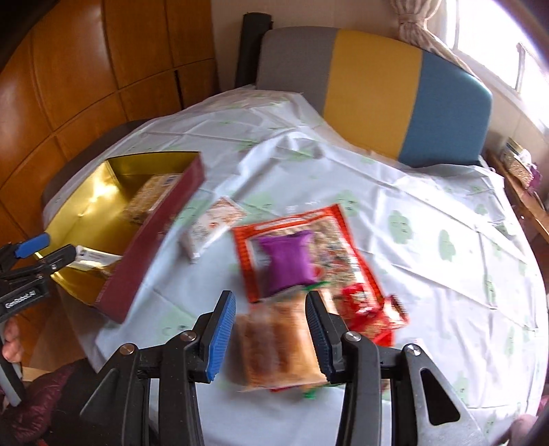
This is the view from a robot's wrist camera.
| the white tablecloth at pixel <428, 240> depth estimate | 26.6 centimeters |
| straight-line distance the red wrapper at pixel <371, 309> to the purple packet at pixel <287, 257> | 10.1 centimeters |
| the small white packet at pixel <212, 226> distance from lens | 25.6 centimeters |
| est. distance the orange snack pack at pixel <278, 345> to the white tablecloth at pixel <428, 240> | 28.1 centimeters |
